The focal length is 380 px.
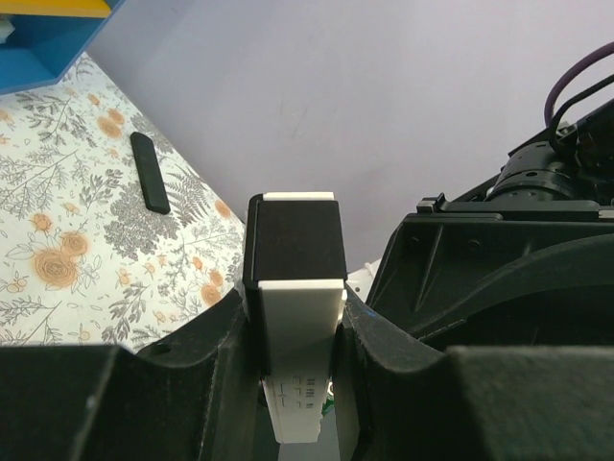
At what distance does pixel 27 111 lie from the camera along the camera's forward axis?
463 millimetres

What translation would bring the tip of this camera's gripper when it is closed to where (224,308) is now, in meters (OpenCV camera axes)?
(-0.019, 0.002, -0.048)

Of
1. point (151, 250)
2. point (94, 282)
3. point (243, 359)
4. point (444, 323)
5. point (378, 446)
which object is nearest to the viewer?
point (378, 446)

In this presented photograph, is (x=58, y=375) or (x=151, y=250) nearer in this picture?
(x=58, y=375)

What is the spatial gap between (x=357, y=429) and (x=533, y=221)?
0.151 m

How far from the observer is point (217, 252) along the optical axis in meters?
0.634

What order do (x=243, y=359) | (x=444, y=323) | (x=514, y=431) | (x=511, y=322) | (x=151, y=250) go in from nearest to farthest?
(x=514, y=431), (x=243, y=359), (x=444, y=323), (x=511, y=322), (x=151, y=250)

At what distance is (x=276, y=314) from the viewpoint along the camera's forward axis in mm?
87

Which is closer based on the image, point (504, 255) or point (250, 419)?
point (250, 419)

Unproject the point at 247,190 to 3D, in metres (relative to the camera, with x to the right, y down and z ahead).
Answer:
(-0.109, -0.090, 0.786)

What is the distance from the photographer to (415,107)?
678 millimetres

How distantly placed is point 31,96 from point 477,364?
60.7cm

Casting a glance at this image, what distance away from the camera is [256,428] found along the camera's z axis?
0.487m

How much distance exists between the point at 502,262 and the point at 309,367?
112 mm

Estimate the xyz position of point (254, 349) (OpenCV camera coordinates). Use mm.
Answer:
(-12, 32, 104)

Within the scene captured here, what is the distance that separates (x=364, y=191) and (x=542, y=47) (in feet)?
1.253

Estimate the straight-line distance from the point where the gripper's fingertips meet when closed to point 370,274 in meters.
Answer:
0.378

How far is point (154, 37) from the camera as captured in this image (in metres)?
0.661

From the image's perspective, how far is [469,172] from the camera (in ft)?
2.387

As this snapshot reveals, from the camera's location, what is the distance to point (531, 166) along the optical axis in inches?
9.11

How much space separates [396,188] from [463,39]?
0.281 meters

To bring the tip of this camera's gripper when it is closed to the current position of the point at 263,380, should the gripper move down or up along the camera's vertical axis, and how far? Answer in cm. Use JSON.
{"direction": "down", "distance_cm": 2.8}

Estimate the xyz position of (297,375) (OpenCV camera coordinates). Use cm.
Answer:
(0.0, 4.3, 11.4)

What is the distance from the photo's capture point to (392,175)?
744 mm

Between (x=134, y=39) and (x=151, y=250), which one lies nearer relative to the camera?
(x=151, y=250)

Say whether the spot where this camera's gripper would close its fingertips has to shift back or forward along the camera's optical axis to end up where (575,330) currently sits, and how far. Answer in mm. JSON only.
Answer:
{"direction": "forward", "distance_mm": 22}

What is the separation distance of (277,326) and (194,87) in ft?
2.291
